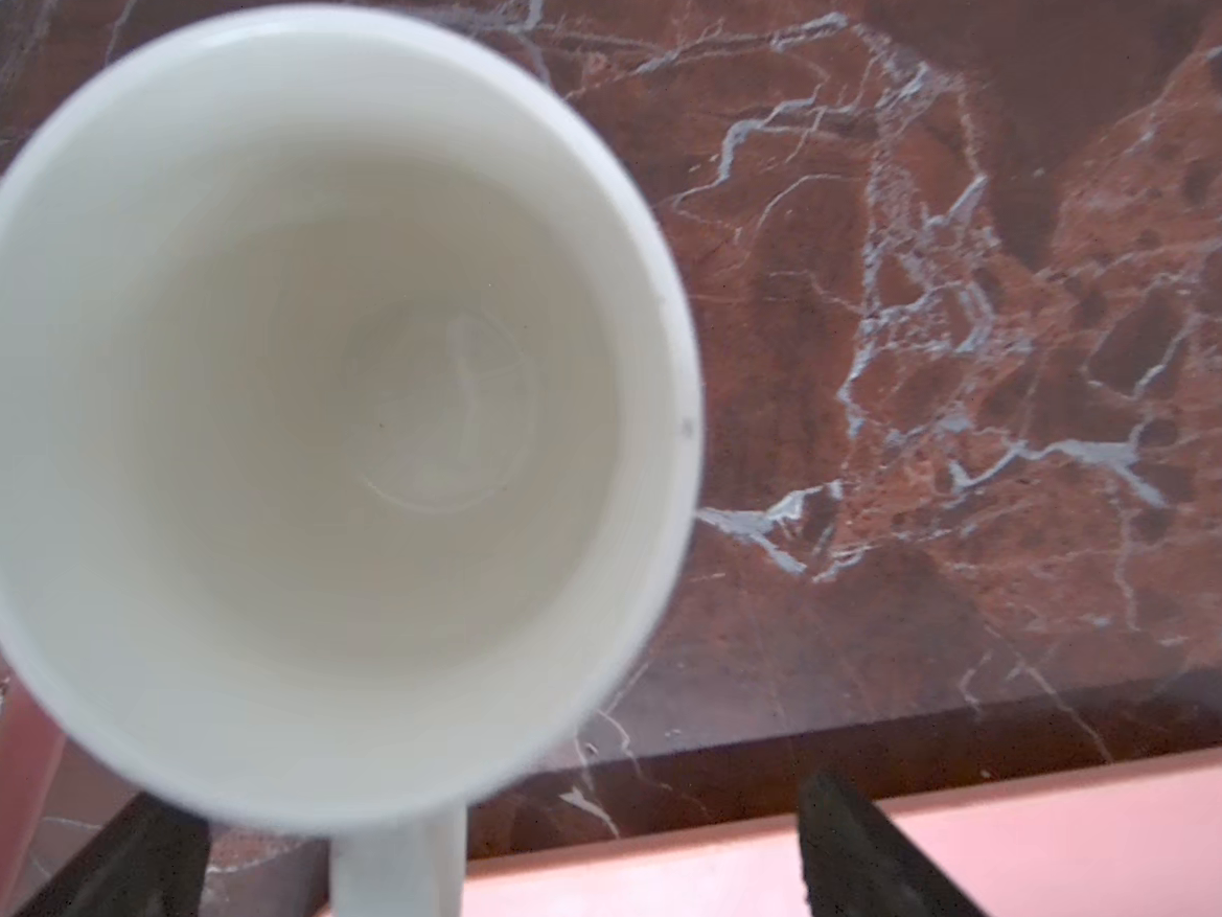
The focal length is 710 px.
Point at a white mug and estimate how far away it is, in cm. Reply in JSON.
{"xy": [455, 417], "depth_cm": 17.0}
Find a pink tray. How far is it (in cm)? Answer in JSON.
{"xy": [1207, 888], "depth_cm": 17.0}
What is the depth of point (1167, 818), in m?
0.169
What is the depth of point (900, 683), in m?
0.174
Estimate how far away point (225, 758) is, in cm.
8.1
